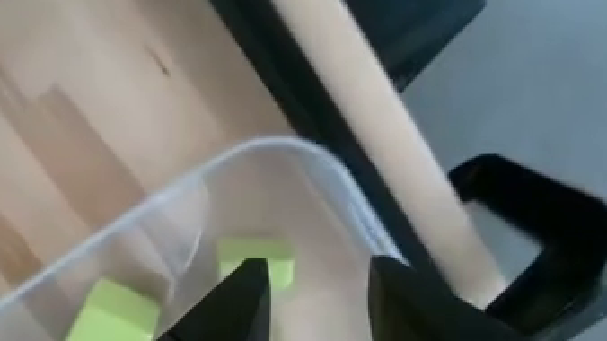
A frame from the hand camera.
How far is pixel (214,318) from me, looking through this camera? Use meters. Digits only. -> 0.08
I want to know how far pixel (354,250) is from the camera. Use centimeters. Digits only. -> 27
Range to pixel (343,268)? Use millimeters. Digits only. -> 267
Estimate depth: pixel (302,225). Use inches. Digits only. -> 10
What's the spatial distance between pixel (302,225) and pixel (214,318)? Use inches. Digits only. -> 7
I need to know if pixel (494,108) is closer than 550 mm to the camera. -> no
